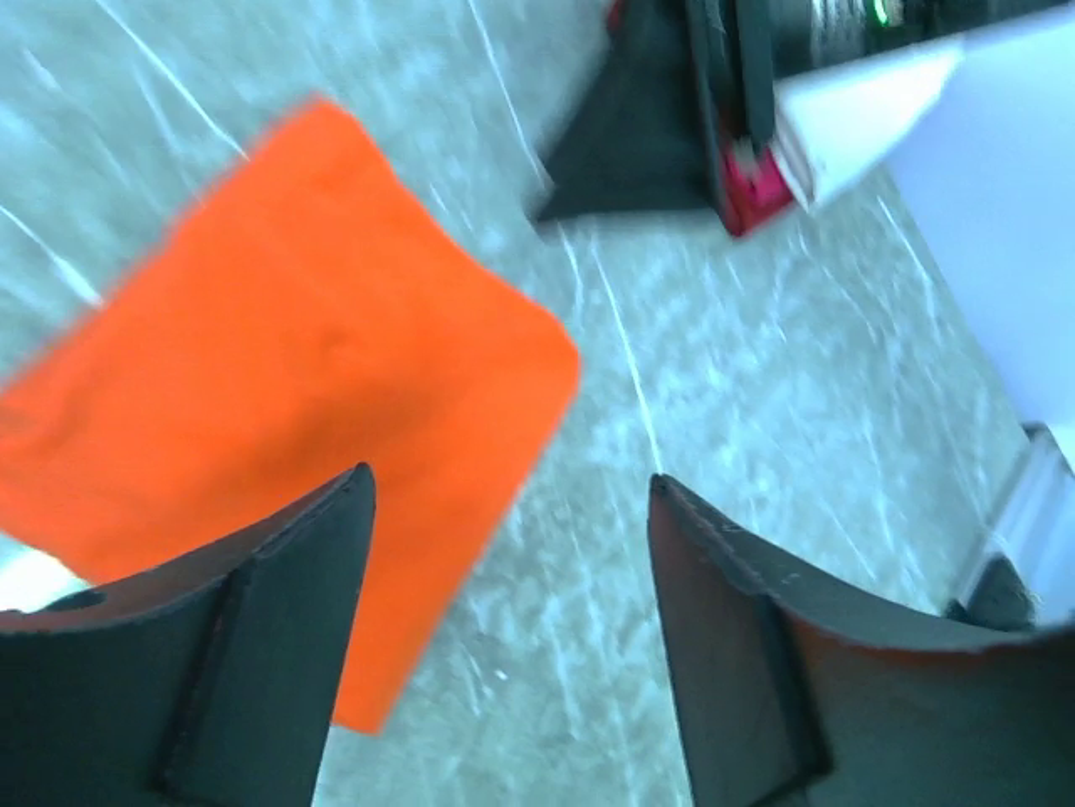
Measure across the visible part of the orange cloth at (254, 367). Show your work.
Physical size ≈ 20.0 cm
Edges: (121, 289), (503, 514)
Apparent size = √((503 - 121)² + (514 - 289)²) = 443 px
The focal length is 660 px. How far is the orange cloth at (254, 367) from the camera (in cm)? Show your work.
Distance = focal length · physical size / apparent size = 660 · 20.0 / 443 = 29.8 cm
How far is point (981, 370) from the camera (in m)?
0.656
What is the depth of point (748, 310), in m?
0.491
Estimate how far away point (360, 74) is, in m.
0.363
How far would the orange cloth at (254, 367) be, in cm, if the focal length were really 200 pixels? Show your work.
Distance = focal length · physical size / apparent size = 200 · 20.0 / 443 = 9.0 cm
